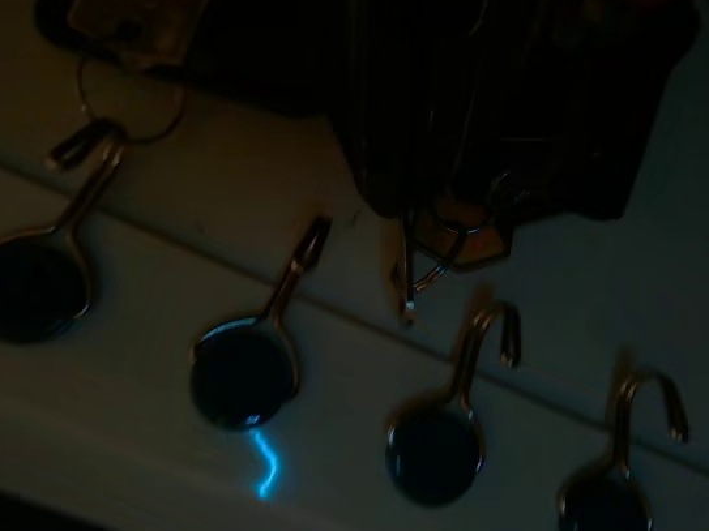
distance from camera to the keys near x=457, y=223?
about 11.5 cm
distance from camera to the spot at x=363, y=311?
about 12.0 cm
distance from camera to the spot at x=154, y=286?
about 11.4 cm
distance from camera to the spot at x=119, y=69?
about 11.3 cm
